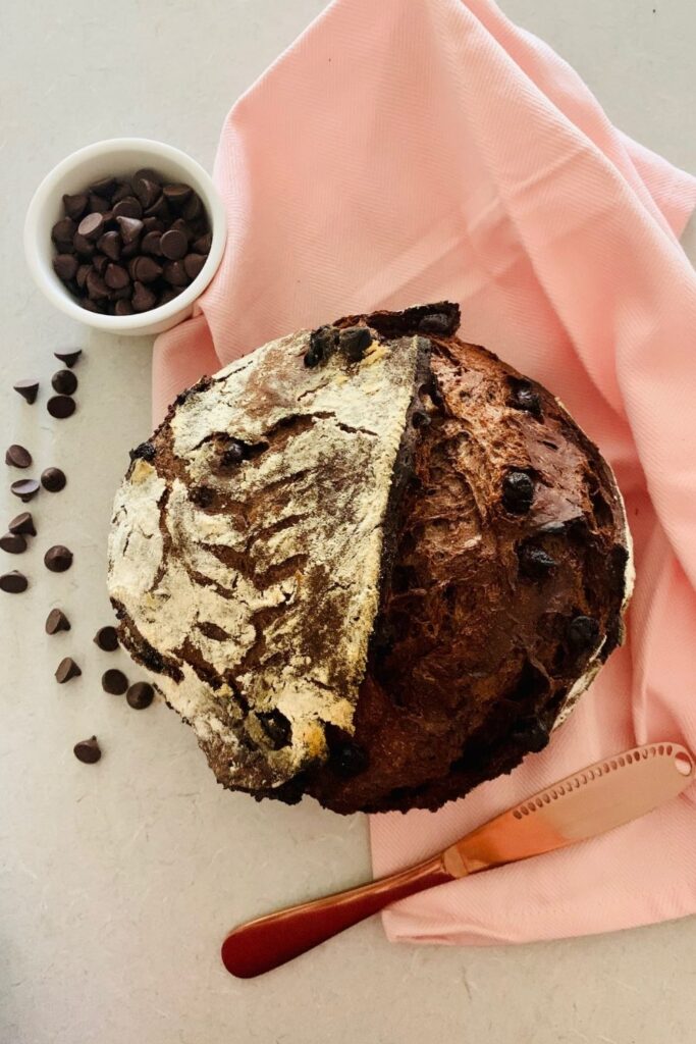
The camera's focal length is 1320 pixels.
Q: Depth of the knife handle at (320, 920) from the viewer (cm)?
A: 48
Q: The chocolate sourdough loaf at (368, 562) — depth (cm)?
A: 39
Q: Camera distance of the white ceramic bowl at (87, 175) (cm)?
A: 47
